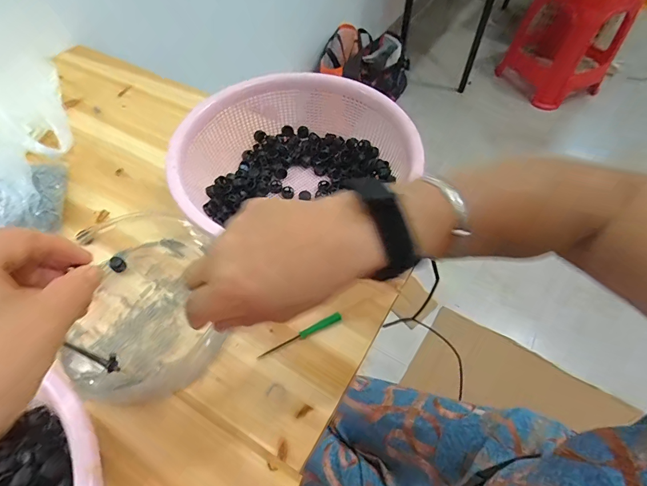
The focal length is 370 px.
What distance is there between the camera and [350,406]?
23.91 inches

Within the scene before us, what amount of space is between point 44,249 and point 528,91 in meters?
2.47

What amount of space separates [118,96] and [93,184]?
0.20 metres

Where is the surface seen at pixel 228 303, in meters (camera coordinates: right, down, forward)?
(-0.054, 0.034, 0.211)

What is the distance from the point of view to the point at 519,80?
6.099ft

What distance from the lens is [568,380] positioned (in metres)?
1.10

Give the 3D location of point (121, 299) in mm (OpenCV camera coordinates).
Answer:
(-228, 64, 420)

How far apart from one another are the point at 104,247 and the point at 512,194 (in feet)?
1.50

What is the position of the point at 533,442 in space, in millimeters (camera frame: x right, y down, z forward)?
(263, 249, 466)

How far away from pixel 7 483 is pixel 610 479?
1.351ft

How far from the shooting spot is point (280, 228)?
0.22 meters

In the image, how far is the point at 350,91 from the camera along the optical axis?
0.48 meters

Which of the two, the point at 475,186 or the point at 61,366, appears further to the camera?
the point at 61,366

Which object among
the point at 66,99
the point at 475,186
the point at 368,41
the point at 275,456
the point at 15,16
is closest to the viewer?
the point at 475,186

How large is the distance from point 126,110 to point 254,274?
0.57m

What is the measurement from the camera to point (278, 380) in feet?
1.24

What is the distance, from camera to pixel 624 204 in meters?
0.26

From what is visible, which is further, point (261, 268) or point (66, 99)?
point (66, 99)

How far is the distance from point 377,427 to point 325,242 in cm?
47.9

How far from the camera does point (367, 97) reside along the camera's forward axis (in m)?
0.47

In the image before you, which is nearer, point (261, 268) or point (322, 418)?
point (261, 268)

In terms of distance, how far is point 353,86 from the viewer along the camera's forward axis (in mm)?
476

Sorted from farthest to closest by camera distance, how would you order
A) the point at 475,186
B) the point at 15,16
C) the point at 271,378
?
the point at 15,16
the point at 271,378
the point at 475,186
